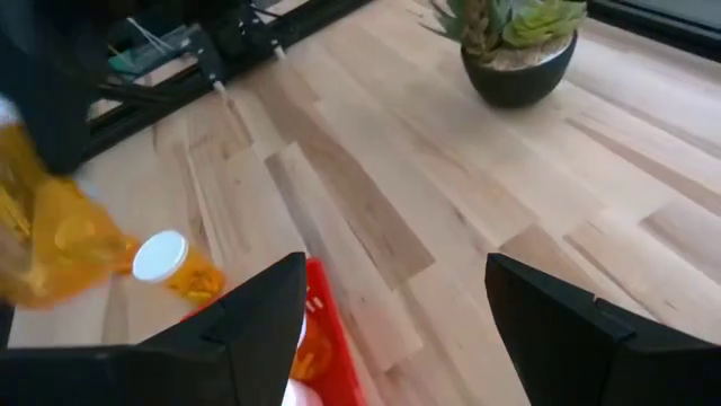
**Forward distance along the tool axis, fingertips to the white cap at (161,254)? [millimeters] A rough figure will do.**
163 millimetres.

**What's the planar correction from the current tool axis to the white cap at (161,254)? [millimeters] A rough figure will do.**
Left: 177 millimetres, down: 86 millimetres.

